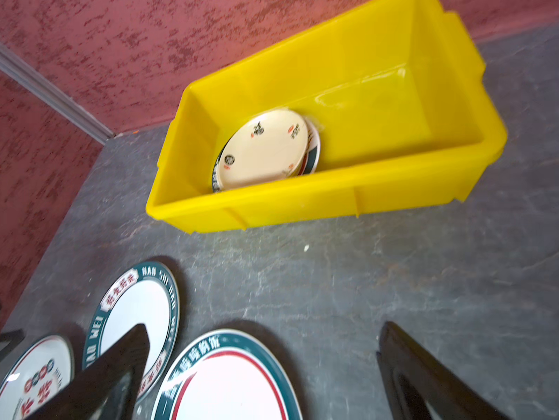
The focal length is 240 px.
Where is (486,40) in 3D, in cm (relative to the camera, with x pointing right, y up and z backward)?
(27.5, 21.2, -33.5)

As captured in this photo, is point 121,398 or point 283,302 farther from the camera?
point 283,302

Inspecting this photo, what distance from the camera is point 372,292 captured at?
25.6 centimetres

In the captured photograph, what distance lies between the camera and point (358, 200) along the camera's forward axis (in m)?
0.26

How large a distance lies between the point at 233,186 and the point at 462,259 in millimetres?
289

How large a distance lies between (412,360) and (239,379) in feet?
0.77

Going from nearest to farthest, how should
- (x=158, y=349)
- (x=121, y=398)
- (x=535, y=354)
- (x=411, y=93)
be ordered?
1. (x=121, y=398)
2. (x=535, y=354)
3. (x=158, y=349)
4. (x=411, y=93)

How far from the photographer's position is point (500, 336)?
0.21m

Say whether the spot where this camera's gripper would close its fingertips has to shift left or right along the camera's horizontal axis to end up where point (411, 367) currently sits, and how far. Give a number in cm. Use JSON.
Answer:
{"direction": "right", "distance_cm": 4.9}

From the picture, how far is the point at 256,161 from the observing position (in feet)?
1.24

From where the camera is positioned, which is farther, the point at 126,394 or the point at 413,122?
the point at 413,122

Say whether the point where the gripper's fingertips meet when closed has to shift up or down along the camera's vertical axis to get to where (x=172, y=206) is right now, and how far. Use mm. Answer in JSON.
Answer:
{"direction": "up", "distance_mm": 53}

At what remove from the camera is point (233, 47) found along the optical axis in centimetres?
41.6

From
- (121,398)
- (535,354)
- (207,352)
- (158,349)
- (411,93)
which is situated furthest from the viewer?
(411,93)

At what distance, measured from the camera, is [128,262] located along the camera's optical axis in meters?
0.41

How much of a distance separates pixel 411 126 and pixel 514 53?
0.14 metres

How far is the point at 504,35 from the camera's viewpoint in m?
0.33

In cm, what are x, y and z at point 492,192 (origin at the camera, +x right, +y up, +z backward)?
(21.5, 1.7, -25.8)

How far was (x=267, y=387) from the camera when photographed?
0.24 m

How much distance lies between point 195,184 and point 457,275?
0.35 meters

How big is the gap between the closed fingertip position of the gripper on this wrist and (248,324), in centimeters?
21.0

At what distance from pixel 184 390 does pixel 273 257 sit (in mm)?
178

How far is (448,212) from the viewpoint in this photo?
0.866 feet

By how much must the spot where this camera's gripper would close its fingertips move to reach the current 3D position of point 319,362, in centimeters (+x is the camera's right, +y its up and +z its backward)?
(4.7, -9.5, -14.9)

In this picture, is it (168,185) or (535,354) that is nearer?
(535,354)

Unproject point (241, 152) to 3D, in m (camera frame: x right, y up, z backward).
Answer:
(-0.066, 0.091, -0.393)

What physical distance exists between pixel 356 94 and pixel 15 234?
81.2 centimetres
